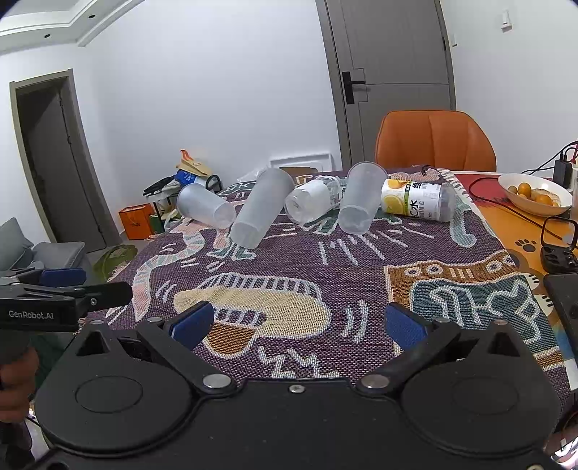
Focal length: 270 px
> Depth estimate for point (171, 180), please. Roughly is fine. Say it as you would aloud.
Two hundred five centimetres.
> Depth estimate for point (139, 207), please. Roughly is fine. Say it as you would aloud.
Two hundred twenty-eight centimetres.
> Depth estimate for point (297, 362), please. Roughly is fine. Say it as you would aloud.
Twenty-four centimetres.
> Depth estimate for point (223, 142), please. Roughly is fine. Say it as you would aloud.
One hundred ninety-six centimetres.
